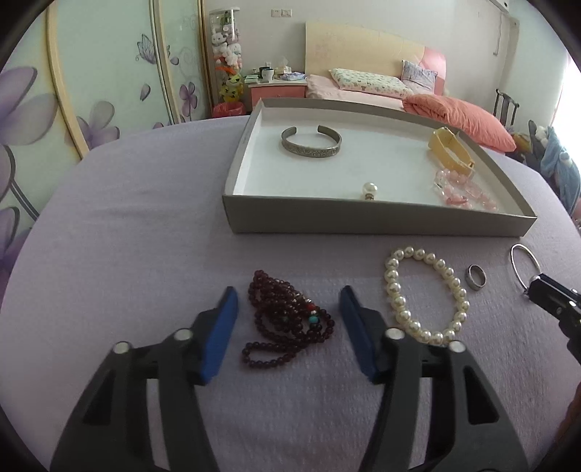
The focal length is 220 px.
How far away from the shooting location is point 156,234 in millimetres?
155

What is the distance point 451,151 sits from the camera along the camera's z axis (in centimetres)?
24.1

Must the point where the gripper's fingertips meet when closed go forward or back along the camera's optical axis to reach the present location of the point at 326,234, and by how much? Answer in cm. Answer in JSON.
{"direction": "forward", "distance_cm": 2.6}

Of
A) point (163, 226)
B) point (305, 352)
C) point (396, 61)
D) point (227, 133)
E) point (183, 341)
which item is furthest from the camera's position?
point (396, 61)

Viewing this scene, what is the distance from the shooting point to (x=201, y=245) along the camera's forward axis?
0.490 ft

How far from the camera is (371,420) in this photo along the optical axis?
81 mm

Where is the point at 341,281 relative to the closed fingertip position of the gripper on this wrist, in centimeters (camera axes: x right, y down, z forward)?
(3.3, -0.7, 0.3)

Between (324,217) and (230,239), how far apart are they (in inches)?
2.61

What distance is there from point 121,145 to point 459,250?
472 mm

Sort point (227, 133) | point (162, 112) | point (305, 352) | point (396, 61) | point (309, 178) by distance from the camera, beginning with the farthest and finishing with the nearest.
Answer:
1. point (396, 61)
2. point (162, 112)
3. point (227, 133)
4. point (309, 178)
5. point (305, 352)

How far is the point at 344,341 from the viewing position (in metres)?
0.111

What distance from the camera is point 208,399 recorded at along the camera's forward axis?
0.088 m

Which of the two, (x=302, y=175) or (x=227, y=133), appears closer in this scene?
(x=302, y=175)

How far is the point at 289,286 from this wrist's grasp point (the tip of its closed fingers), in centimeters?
1.1

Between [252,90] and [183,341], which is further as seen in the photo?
[252,90]

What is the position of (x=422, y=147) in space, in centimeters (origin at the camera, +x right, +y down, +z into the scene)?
(18.4, -12.4, 25.0)

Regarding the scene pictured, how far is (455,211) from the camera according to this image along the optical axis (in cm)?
12.9

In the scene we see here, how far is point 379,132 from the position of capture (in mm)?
264

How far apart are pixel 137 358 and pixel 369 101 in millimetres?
1632

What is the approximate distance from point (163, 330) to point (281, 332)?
71 mm

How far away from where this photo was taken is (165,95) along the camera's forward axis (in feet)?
3.188

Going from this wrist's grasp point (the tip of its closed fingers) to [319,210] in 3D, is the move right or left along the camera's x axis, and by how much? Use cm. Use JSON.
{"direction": "right", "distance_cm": 1.8}

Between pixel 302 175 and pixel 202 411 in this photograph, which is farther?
pixel 302 175

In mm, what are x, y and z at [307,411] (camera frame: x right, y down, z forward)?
(9, 88, 86)

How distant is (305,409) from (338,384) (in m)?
0.022

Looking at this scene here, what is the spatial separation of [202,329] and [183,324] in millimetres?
49

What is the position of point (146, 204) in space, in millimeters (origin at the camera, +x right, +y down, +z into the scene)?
(-134, -31, 177)
